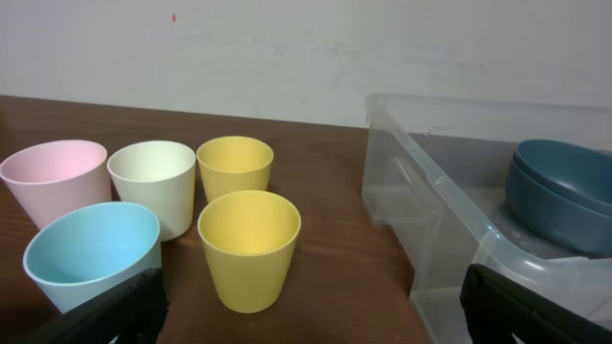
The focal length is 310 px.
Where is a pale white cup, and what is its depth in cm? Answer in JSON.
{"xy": [151, 166], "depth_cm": 32.5}
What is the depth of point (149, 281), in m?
0.087
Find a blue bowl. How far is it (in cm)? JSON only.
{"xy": [564, 221], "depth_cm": 33.9}
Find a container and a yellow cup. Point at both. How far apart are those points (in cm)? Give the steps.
Container: at (443, 141), depth ≈ 40.8 cm
Yellow cup: at (250, 221), depth ≈ 27.3 cm
Difference across the image ≈ 24.4 cm
Depth difference = 40.8 - 27.3 = 13.5 cm
Straight-line distance = √(difference across the image² + depth difference²) = √(24.4² + 13.5²) = 27.9 cm
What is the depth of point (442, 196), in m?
0.205
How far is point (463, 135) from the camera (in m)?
0.405
